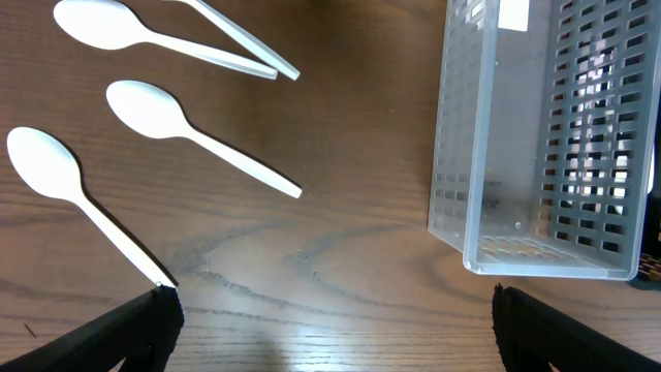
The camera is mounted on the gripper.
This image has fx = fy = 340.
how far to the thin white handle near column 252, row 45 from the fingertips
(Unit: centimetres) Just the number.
23.6
